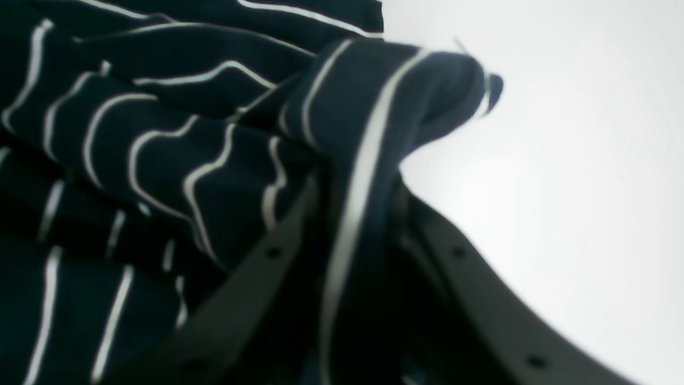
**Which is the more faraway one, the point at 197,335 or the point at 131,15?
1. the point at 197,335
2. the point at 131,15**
2

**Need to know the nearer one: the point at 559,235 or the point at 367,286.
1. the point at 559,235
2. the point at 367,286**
2

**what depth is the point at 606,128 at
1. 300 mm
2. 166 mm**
1

